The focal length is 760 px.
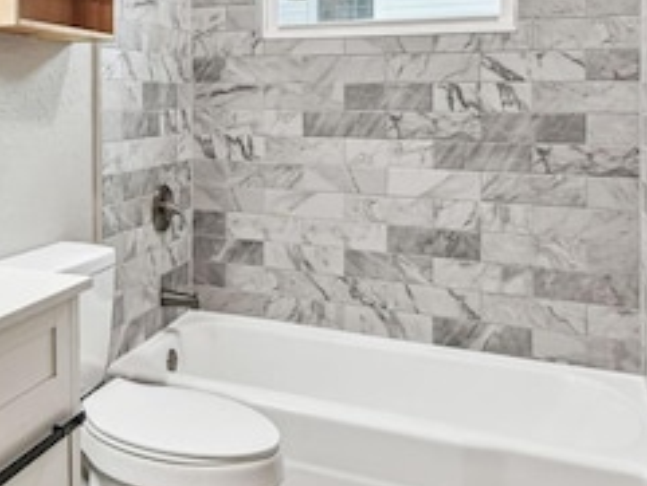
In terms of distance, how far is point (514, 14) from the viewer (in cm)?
283

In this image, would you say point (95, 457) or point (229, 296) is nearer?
point (95, 457)

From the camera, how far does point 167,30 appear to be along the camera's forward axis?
2846 mm

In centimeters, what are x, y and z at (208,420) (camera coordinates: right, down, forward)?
(-30, 44, 198)

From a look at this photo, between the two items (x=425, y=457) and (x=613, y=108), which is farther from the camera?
(x=613, y=108)

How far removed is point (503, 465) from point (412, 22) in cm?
153

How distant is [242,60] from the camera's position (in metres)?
3.05

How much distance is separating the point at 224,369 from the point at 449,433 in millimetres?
1035

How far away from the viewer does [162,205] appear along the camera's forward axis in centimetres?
289

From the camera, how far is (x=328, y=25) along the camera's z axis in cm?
300

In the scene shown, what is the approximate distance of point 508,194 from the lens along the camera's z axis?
2.93 meters

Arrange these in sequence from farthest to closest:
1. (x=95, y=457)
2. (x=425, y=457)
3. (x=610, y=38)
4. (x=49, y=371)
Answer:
1. (x=610, y=38)
2. (x=425, y=457)
3. (x=95, y=457)
4. (x=49, y=371)

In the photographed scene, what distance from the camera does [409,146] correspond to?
297 centimetres

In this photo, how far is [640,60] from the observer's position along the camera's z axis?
2.75 metres

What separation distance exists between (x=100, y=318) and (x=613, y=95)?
1.85 m

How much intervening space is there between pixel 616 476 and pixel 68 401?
150 centimetres

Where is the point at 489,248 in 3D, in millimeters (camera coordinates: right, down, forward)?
(549, -4, 2974)

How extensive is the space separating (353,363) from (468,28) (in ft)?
4.24

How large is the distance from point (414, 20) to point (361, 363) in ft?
4.25

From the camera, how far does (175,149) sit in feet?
9.91

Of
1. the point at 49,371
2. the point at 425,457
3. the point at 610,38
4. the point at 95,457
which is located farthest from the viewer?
the point at 610,38

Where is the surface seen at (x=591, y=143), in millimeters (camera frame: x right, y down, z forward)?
(857, -358, 2850)

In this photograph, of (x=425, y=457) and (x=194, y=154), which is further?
(x=194, y=154)
